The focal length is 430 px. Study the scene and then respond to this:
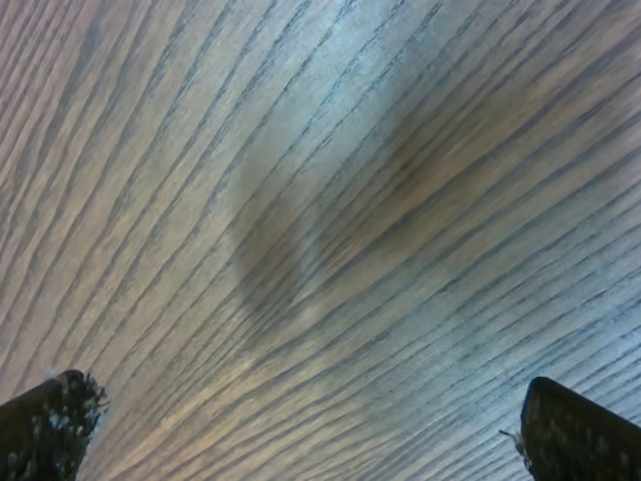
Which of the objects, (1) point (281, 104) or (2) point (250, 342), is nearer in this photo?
(1) point (281, 104)

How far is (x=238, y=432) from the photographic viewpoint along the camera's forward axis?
0.637 feet

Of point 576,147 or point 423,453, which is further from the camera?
point 423,453

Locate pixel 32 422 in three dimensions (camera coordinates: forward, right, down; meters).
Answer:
(0.072, -0.048, 0.031)

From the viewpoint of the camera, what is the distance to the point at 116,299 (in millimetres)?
186

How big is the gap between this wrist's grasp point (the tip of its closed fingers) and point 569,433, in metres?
0.049

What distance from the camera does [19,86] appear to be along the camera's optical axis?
16.3 centimetres

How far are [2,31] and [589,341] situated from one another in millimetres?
237

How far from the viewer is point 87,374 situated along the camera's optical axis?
0.672 ft

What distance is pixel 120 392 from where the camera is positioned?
0.203m

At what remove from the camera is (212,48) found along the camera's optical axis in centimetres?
14.2

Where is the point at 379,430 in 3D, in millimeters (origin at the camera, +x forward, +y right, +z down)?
(177, 24, 78)

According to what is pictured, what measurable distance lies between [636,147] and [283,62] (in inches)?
4.26

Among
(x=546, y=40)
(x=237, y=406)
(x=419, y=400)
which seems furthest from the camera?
(x=237, y=406)

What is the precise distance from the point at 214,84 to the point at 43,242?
0.107 m

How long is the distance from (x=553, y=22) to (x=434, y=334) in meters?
0.104

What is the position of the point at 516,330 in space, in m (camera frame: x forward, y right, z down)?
(0.150, 0.068, 0.031)

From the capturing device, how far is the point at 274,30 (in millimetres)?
136

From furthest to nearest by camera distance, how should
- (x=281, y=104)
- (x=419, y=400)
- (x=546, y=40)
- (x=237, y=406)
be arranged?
(x=237, y=406) → (x=419, y=400) → (x=281, y=104) → (x=546, y=40)

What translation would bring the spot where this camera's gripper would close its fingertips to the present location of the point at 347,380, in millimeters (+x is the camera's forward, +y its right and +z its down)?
(77, 12, 21)

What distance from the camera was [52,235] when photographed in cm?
18.3

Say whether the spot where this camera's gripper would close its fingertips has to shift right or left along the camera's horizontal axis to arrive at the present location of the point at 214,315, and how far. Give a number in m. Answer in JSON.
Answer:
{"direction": "left", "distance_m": 0.042}

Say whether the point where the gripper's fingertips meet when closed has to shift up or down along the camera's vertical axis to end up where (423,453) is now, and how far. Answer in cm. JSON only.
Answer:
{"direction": "down", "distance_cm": 5.2}

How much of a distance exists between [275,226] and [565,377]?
0.115m

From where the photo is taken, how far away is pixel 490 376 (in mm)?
158

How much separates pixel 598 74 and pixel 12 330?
259mm

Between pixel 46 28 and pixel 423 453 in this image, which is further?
pixel 423 453
